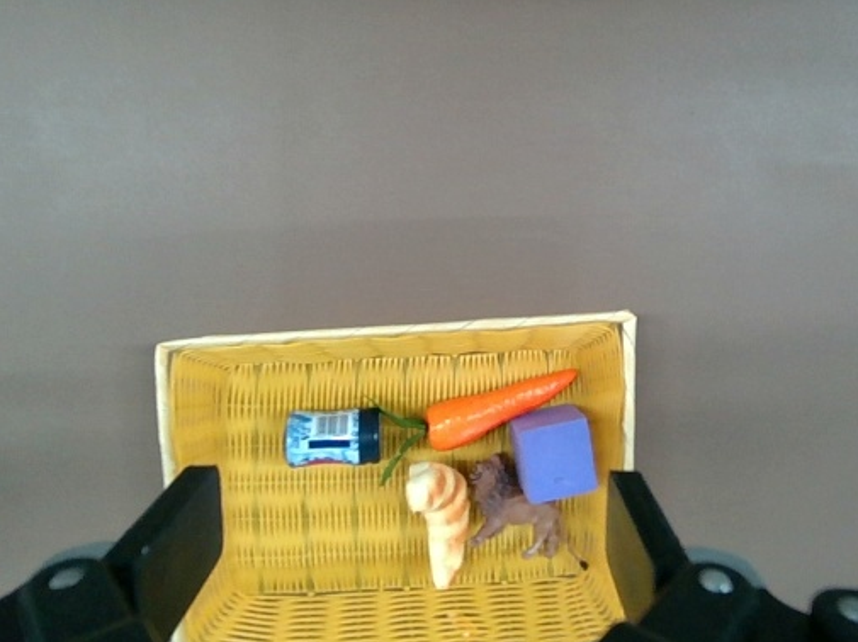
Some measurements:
The yellow basket appears at a camera distance of 597 mm.
In reality, the small bottle is 42 mm wide.
Side to side, the width of the purple block is about 65 mm.
The object referred to as the small bottle is roughly 77 mm long.
A string stretched from the small bottle seen at [337, 437] to the yellow basket seen at [321, 566] would measure 144 mm.
